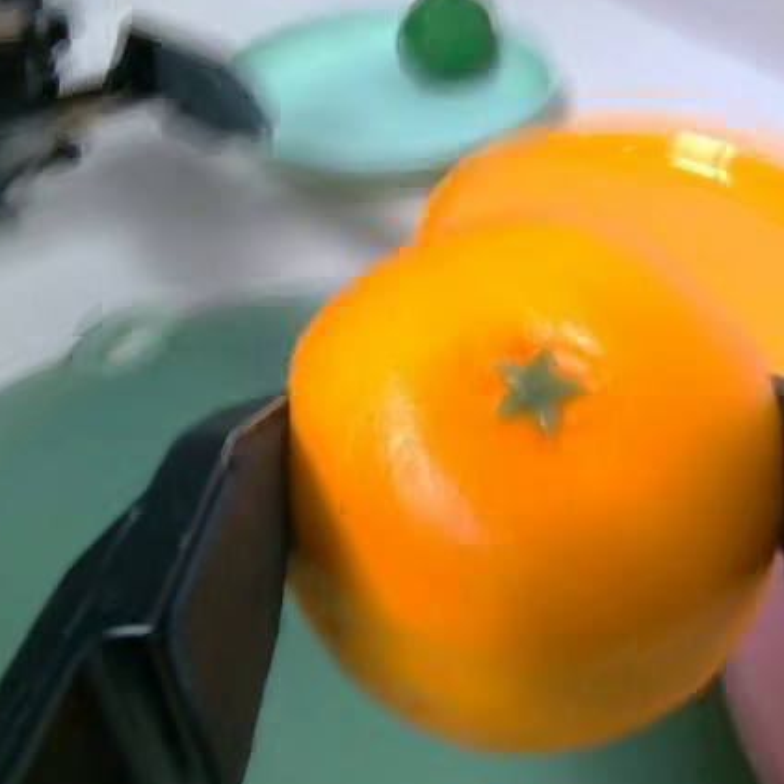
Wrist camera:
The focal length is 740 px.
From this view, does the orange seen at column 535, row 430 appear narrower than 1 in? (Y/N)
N
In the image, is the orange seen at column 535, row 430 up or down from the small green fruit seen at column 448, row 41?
down
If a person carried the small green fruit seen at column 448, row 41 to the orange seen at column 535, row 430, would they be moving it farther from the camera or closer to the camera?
closer
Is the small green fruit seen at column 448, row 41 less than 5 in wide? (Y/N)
Y
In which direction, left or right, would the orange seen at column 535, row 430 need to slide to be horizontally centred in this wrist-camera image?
left
